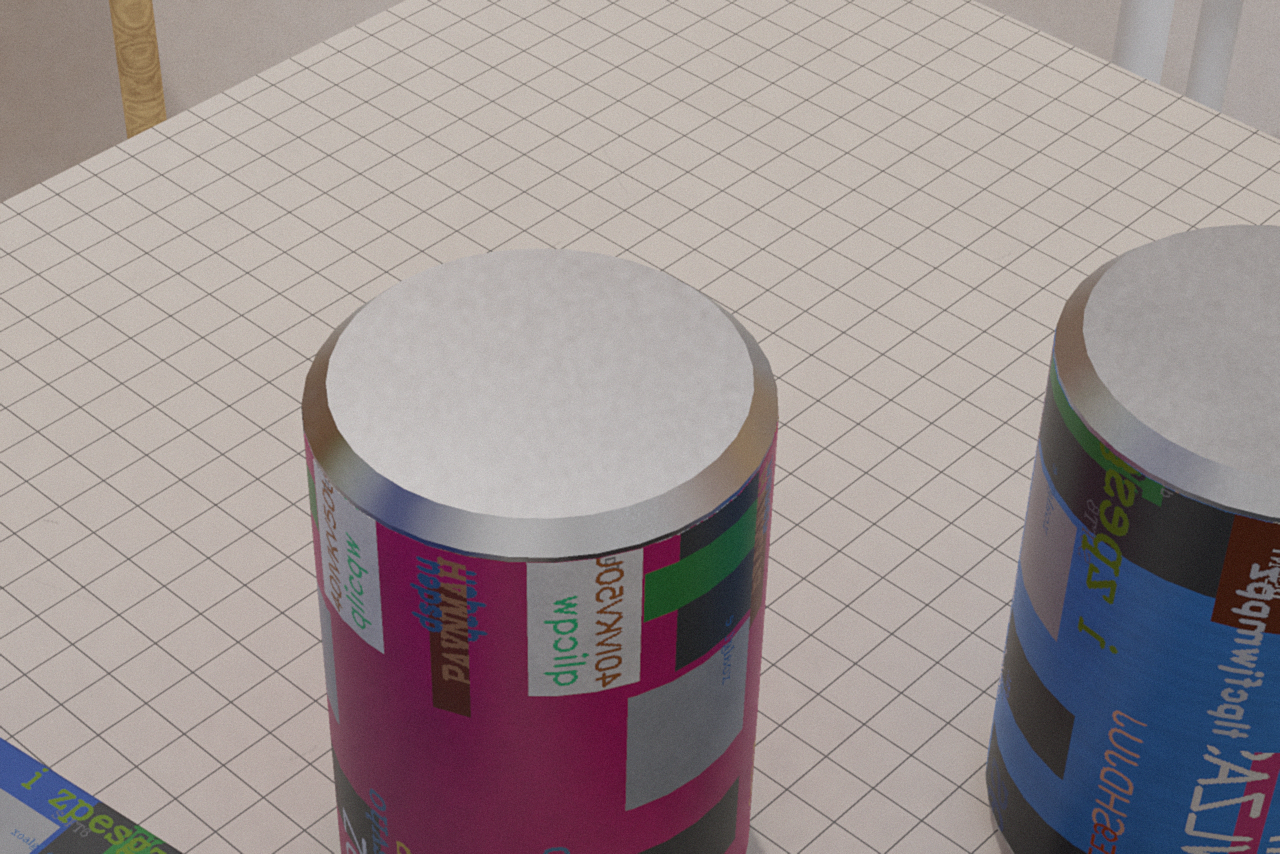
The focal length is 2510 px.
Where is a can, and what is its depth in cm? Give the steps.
Location: (541, 559)
Opposite edges: (314, 551), (768, 551)
Size in the image = 768 - 314 = 454 px
True size ≈ 7.1 cm
Depth = focal length * true size / size in the image = 2510 * 7.1 / 454 = 39.3 cm
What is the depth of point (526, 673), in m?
0.38
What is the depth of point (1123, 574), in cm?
39.4
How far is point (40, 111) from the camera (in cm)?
186.2
